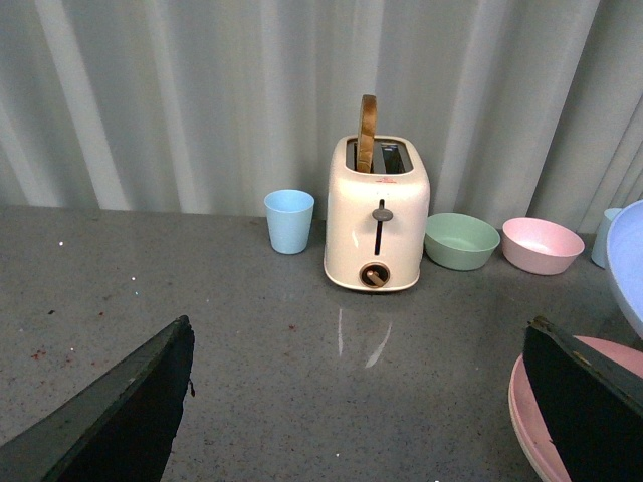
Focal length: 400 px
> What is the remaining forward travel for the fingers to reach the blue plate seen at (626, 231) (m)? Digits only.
0.248
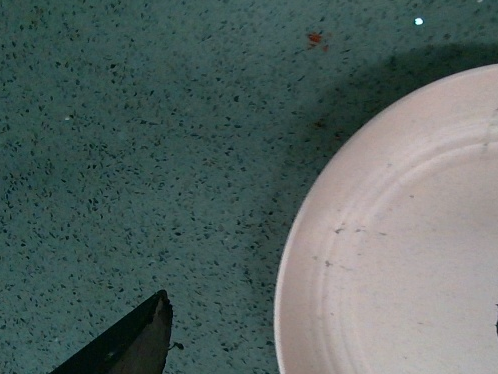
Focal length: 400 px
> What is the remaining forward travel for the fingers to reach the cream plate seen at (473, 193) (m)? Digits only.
0.106
